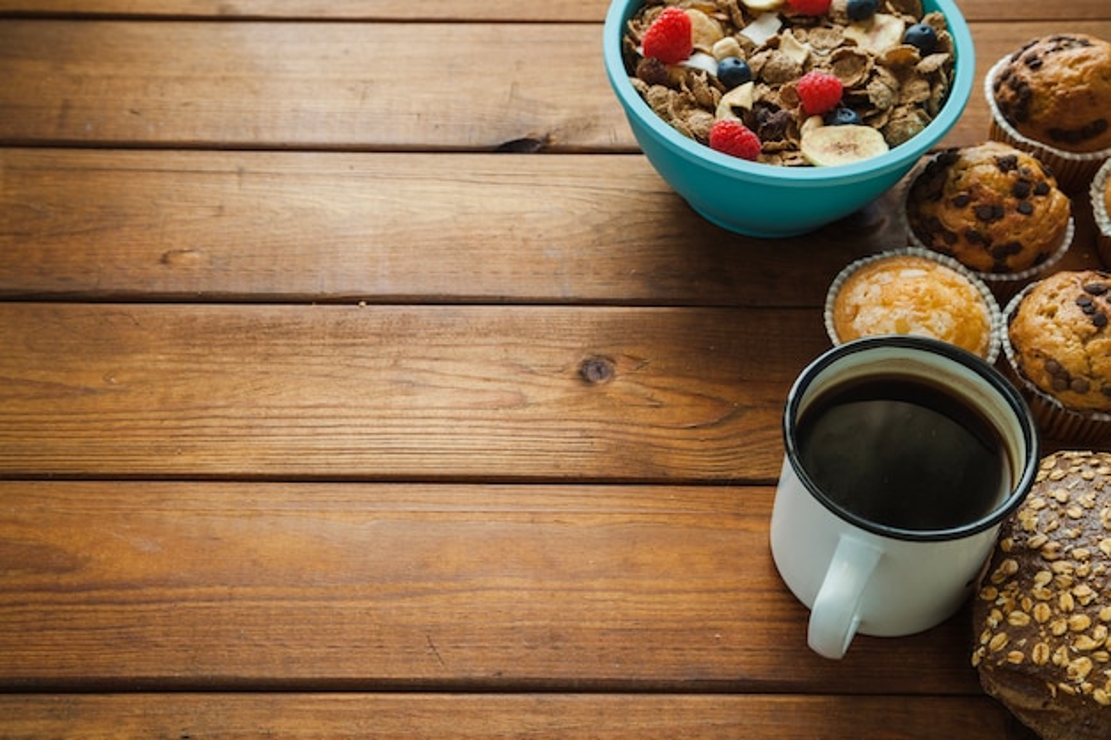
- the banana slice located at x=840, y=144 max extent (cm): 3
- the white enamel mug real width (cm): 8
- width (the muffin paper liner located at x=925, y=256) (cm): 6
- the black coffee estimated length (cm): 8
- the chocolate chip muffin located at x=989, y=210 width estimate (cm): 7
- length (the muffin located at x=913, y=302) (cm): 7
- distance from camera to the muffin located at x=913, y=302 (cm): 70
